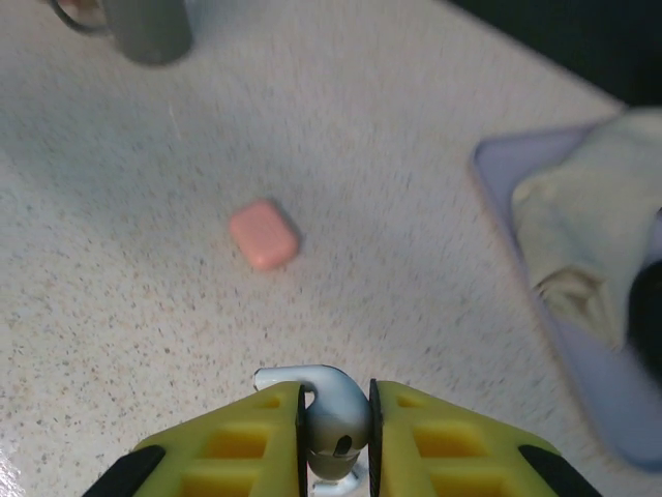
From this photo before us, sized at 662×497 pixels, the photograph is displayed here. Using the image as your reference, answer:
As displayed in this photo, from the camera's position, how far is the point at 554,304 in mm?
326

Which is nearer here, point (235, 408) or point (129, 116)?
point (235, 408)

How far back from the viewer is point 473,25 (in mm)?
498

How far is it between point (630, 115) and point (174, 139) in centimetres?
44.6

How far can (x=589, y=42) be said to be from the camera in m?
0.442

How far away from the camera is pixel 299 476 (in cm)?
7.2

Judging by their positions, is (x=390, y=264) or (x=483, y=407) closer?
(x=483, y=407)

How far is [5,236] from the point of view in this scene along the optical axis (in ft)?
1.069

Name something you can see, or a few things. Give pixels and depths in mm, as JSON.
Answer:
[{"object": "pink case", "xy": [264, 234], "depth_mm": 325}, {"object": "white earbud", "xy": [333, 425], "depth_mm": 80}]

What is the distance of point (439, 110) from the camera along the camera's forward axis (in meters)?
0.430

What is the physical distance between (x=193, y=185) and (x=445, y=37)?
348mm

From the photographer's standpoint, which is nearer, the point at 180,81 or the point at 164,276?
the point at 164,276

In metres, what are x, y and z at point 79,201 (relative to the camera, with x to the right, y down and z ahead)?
(-0.218, -0.044, 0.346)

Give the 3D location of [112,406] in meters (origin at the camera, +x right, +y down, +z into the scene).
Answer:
(-0.153, 0.107, 0.279)

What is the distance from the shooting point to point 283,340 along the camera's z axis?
0.310 m

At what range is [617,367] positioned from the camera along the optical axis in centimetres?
32.0

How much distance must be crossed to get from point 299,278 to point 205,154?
0.498 ft

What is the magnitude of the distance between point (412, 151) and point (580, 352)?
0.758 feet
